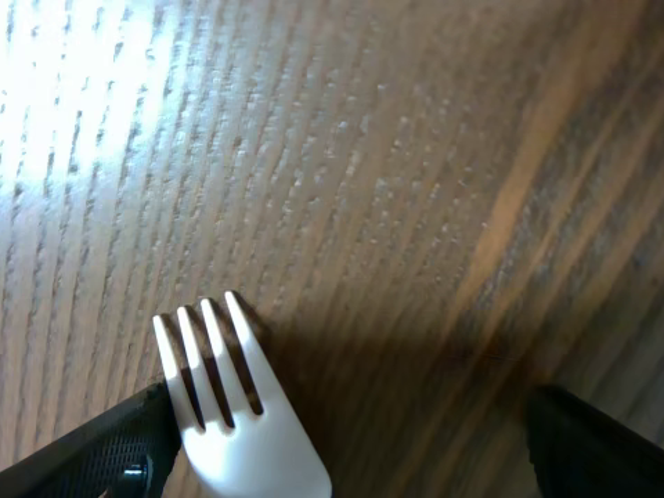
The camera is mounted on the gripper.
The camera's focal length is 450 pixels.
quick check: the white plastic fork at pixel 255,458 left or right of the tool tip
left
